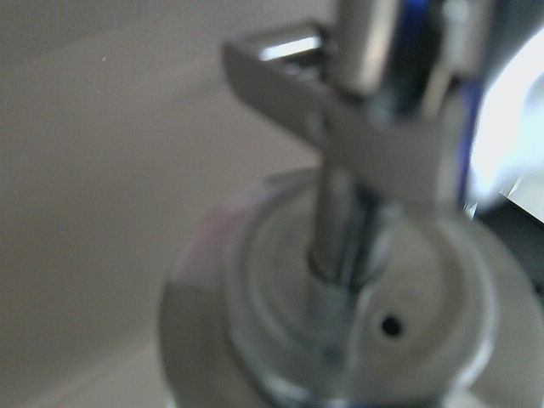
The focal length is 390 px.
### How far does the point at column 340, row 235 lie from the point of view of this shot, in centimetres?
It's 11.1 centimetres away.

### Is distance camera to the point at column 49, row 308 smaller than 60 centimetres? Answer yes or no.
Yes

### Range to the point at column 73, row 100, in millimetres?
Looks like 226 millimetres.

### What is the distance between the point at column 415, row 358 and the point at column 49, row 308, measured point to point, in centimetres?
It's about 29.4 centimetres.

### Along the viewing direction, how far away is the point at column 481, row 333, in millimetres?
Estimated at 122 millimetres.

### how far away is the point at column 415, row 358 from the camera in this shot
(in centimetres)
Depth: 11.7 centimetres.

